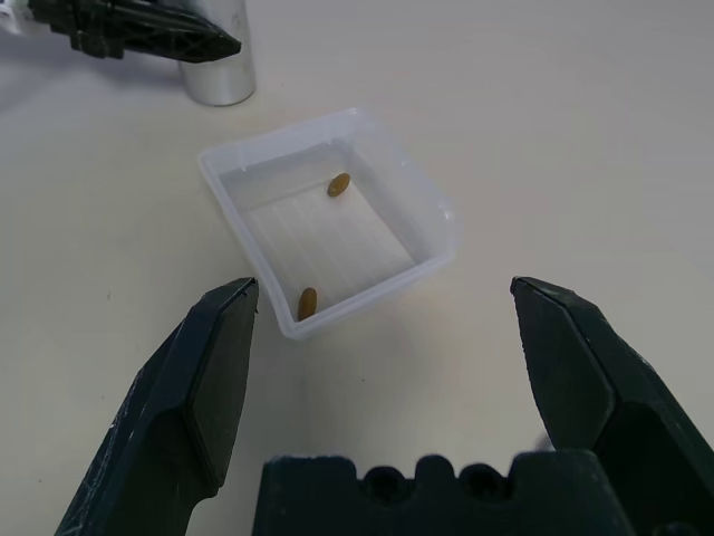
what is distance of point (614, 403) to the camera
About 7.6 centimeters.
Determine whether point (563, 127) is positioned farther from the camera than point (392, 239). Answer yes or no.
Yes.
Where along the depth axis is point (102, 359), counting from the camera?
About 21.5 centimeters.
how about point (36, 198), is it farther than 15 centimeters from the camera
Answer yes or no.
Yes.
For this image, determine the depth of point (104, 72).
About 34.9 centimeters.
